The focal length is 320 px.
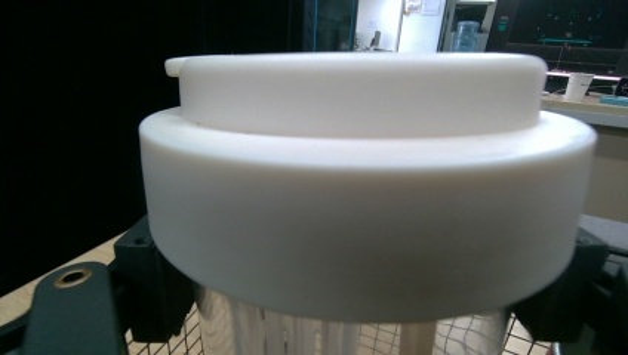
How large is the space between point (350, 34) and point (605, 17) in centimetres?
111.3

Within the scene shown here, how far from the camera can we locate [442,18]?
12.751 ft

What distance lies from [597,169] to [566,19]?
695mm

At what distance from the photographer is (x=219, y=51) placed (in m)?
1.27

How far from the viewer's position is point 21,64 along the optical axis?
2.560ft

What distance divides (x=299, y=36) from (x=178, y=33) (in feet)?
1.47

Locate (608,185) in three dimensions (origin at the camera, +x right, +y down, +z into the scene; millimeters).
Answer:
(1090, 31, 1183)

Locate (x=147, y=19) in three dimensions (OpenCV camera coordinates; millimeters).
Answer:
(-573, -544, 1104)

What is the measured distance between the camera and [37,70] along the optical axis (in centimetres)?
81.4

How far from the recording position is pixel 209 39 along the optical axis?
1223 millimetres

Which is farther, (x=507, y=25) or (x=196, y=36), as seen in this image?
(x=507, y=25)

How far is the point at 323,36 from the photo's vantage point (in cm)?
149.5

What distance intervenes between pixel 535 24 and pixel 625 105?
54.5 cm

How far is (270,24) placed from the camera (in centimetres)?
116.4

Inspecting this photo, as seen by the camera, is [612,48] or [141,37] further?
[612,48]

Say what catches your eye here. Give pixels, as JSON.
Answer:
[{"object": "lid", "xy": [363, 193]}]

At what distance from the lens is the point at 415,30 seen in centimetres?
392.7
